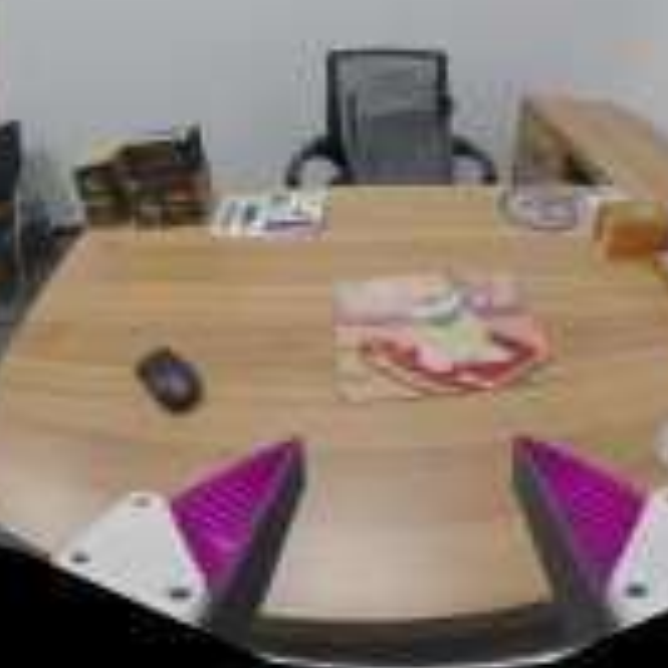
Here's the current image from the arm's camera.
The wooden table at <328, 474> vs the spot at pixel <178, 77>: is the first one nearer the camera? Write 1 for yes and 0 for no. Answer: 1
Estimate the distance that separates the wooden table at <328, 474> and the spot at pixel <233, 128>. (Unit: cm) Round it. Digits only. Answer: 178
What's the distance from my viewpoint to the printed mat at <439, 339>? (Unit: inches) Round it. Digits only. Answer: 21
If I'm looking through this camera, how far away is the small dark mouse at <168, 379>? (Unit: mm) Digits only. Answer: 485
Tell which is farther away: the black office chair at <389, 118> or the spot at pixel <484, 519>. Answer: black office chair at <389, 118>
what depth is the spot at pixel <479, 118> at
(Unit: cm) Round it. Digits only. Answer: 167
